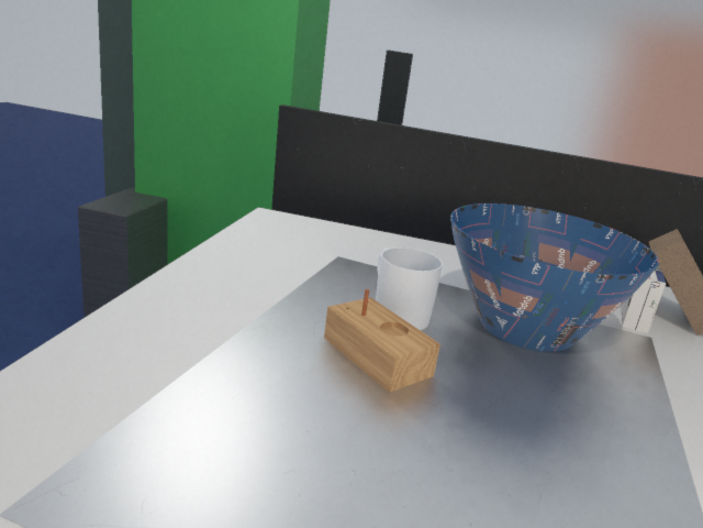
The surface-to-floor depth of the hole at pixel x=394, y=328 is 0.2 inches.
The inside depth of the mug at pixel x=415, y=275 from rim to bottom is 2.6 inches.
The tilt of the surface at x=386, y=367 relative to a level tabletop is 90 deg.
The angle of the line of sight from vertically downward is 68 deg.
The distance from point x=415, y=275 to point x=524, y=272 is 4.6 inches.
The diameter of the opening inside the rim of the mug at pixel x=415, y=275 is 2.7 inches.
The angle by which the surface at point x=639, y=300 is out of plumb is 0 deg.
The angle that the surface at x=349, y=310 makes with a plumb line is 90 deg.
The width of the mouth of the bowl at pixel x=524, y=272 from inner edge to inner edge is 9.1 inches.
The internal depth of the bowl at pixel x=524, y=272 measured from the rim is 4.4 inches.
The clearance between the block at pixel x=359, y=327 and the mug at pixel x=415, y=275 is 0.7 inches.
